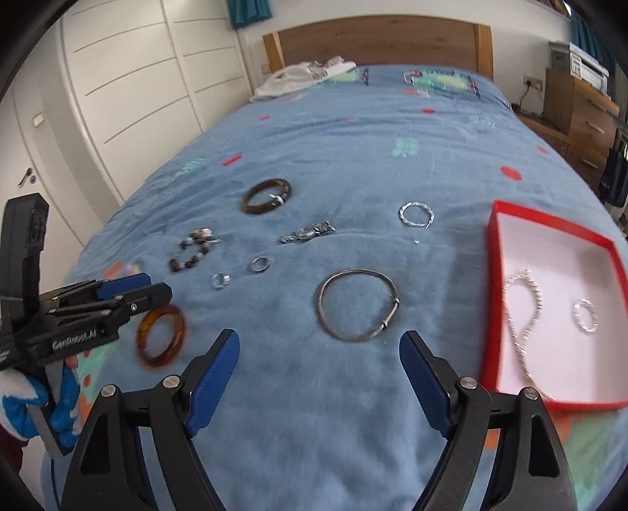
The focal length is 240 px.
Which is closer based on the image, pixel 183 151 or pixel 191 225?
pixel 191 225

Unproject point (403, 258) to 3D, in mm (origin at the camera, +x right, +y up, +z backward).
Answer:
(78, 9, -217)

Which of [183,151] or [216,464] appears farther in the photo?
[183,151]

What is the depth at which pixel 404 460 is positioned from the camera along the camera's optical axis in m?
0.11

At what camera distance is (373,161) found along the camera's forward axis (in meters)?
0.35

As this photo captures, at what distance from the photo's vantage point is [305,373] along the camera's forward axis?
0.550 ft

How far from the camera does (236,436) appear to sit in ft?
0.47

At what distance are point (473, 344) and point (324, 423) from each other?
0.410 feet

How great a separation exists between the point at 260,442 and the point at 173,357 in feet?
0.41

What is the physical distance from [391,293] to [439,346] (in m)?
0.06

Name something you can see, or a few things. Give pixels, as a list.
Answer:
- thin silver bangle [357,305]
- chain [524,313]
- red box [549,222]
- amber bangle [161,335]
- ring [586,315]

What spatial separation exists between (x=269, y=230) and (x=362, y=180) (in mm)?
145

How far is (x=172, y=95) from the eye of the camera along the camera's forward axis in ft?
3.04

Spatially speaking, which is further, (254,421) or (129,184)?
(129,184)

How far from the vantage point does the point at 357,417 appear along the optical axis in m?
0.14

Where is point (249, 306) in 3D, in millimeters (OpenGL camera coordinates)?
(-65, -36, -217)

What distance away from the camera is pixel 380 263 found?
0.717 feet

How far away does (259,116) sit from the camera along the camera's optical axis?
0.77 metres
